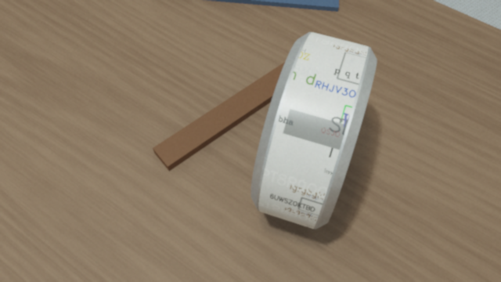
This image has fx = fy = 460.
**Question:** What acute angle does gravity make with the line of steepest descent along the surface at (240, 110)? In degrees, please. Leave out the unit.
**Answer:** 89

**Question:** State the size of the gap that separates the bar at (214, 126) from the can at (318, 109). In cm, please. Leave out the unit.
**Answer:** 2

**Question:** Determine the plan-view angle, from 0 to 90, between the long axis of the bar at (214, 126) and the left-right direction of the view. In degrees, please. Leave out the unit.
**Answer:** 39

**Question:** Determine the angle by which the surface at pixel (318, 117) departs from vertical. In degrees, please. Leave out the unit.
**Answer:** 64

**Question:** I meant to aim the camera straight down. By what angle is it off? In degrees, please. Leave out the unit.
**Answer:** 31

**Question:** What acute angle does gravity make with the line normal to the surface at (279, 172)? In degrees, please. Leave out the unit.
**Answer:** 57

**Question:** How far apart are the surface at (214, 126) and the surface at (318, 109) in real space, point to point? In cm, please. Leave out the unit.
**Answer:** 10

